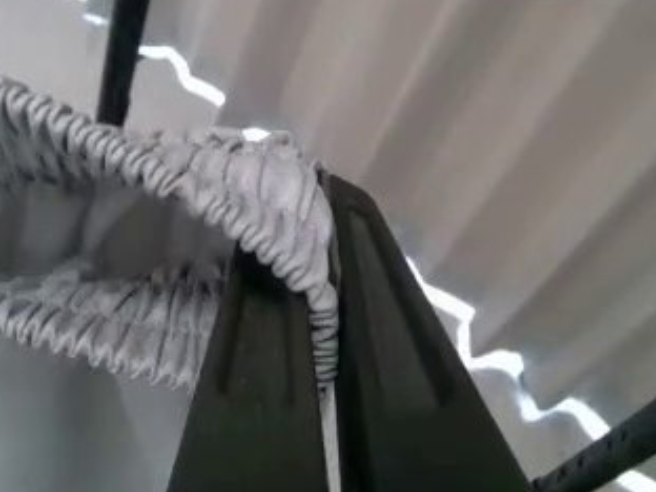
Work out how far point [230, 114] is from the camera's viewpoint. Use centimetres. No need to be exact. 172 cm
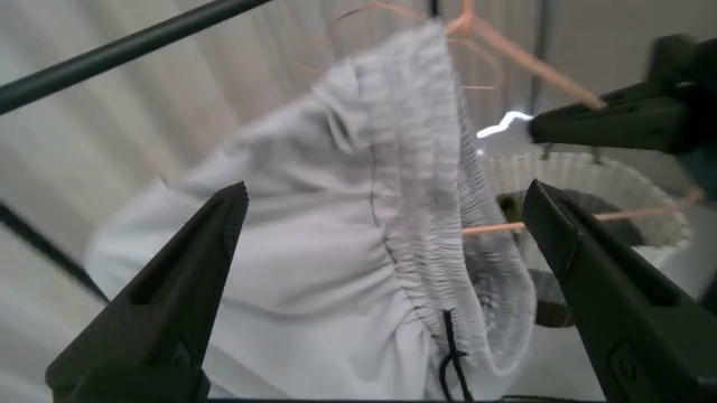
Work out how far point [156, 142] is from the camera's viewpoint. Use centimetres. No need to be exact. 111 cm
